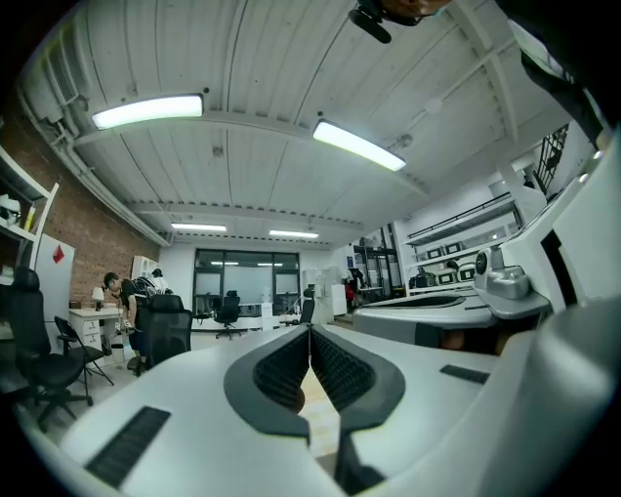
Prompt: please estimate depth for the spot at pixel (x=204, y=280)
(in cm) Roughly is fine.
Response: ~407 cm.

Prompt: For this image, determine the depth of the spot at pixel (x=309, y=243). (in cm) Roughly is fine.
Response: ~555 cm.

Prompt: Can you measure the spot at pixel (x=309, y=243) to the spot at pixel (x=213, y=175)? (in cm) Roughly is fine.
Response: ~400 cm.

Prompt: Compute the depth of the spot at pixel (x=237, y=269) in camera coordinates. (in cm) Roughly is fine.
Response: ~460 cm.

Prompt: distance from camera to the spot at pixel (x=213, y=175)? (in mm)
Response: ~1965 mm.

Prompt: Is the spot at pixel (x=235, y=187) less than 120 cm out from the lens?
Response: No.

